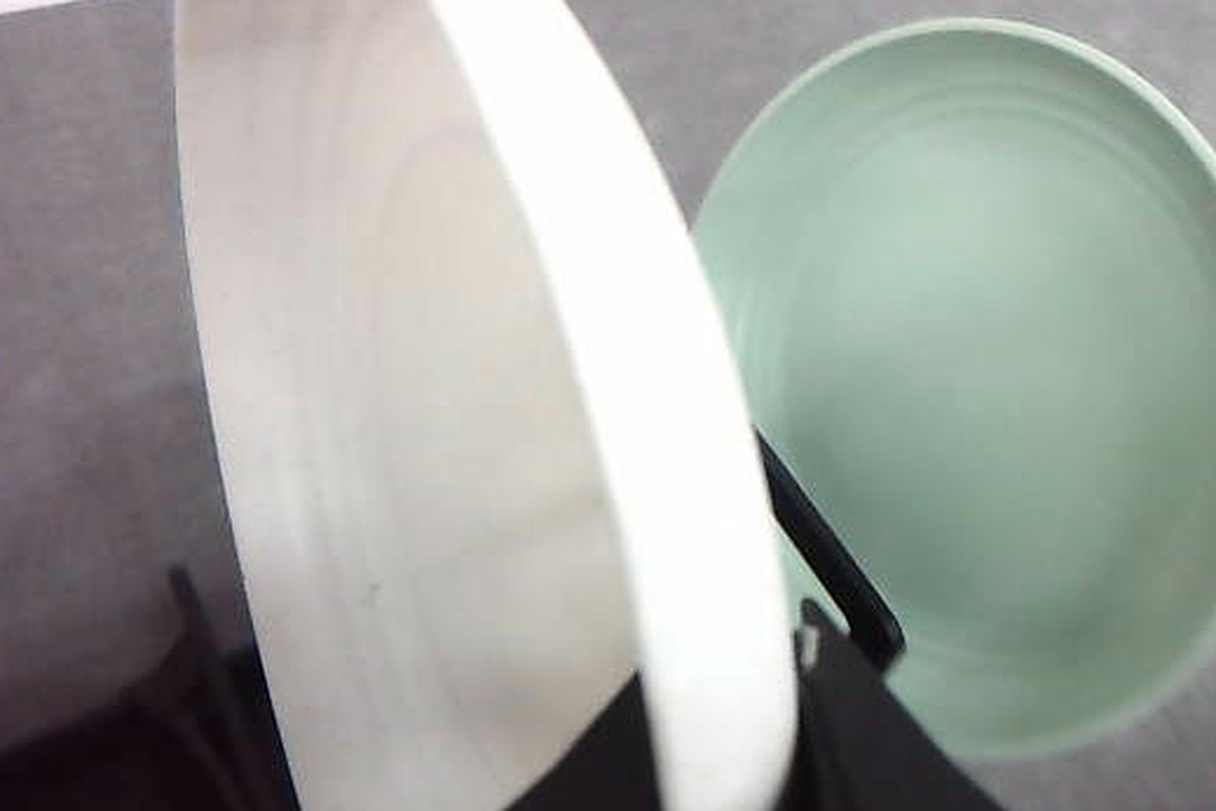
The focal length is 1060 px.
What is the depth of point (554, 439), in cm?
16.1
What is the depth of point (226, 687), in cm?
27.4
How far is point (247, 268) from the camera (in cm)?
22.2
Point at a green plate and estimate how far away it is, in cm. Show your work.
Position in the image: (1027, 364)
Edge pixels: (862, 41), (1186, 673)
Apparent span = √((1186 − 862)² + (673 − 41)²) = 710 px
Physical span ≈ 18.4 cm
Distance from the camera = focal length × physical span / apparent span = 1060 × 18.4 / 710 = 27.5 cm
